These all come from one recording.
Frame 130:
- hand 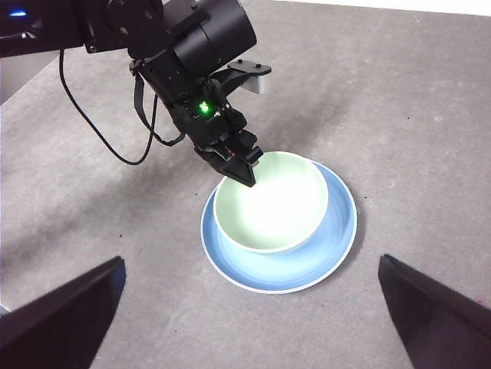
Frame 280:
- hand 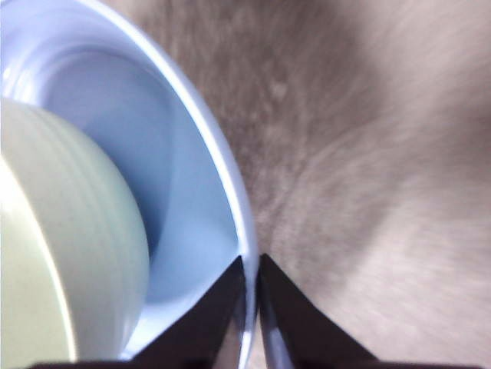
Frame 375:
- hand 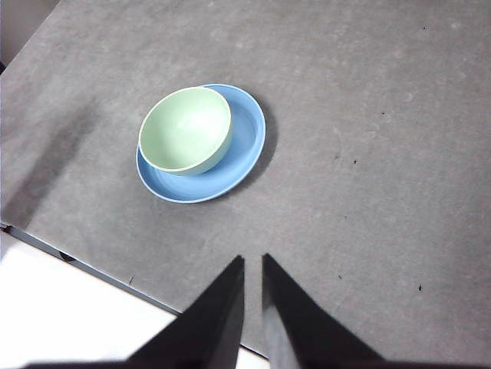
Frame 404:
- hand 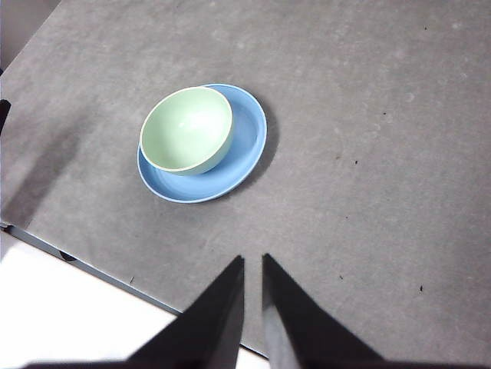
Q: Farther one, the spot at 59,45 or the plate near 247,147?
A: spot at 59,45
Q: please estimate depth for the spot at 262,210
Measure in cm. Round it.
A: 45
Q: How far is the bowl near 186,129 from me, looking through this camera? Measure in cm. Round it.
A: 52
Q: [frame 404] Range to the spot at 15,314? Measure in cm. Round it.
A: 48
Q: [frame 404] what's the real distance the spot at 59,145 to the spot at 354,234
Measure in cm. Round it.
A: 51
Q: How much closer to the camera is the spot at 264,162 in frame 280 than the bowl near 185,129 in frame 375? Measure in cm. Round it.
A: 35
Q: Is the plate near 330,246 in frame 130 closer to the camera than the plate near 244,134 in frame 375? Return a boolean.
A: True
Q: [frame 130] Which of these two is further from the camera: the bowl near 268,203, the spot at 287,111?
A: spot at 287,111
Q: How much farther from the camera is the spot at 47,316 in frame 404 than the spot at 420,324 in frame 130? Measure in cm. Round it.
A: 37
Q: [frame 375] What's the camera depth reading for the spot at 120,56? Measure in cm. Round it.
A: 67
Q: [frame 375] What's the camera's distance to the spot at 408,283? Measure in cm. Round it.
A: 37
